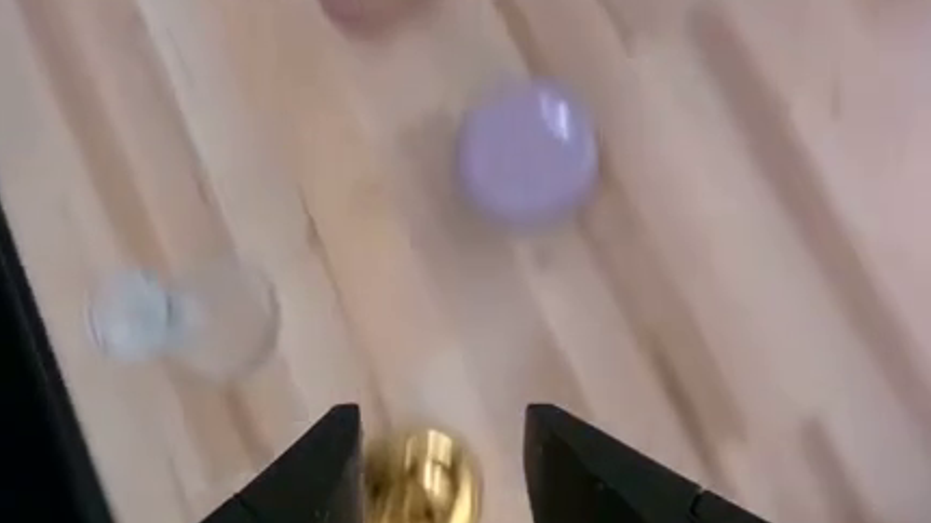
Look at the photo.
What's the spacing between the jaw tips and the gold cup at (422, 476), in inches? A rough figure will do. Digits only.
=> 10
